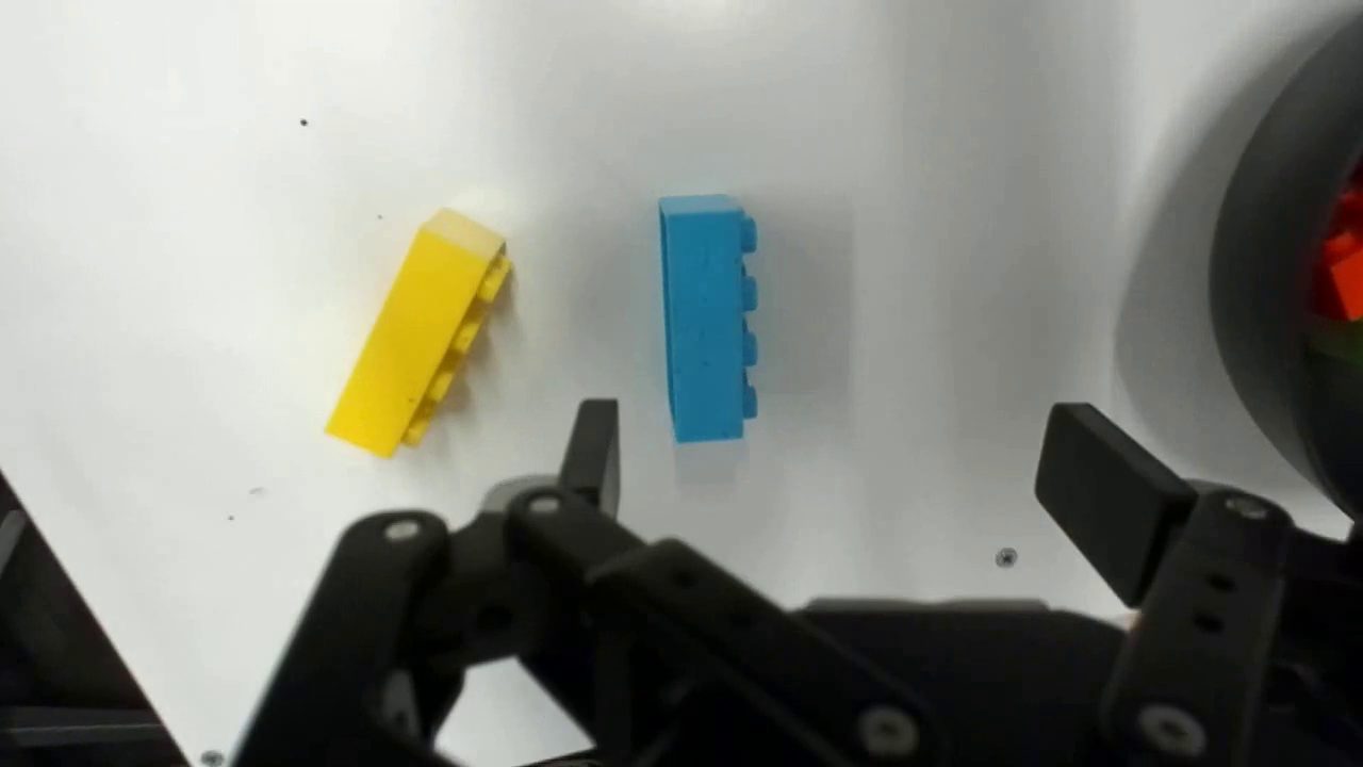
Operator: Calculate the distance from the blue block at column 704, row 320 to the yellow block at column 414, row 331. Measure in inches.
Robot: 3.0
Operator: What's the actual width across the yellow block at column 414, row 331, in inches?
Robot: 1.0
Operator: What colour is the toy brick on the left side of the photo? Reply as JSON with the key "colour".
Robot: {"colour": "yellow"}
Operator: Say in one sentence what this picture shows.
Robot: A black gripper is over a white surface with two toy bricks on it and a dark round container at the right edge.
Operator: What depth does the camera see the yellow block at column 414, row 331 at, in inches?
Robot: 8.0
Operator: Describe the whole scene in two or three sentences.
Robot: Two studded toy bricks, one yellow and one blue, lie on their sides on a white surface. A dark round container holding red and green items is partly visible at the right edge. The black fingers of a gripper reach in from the bottom of the view.
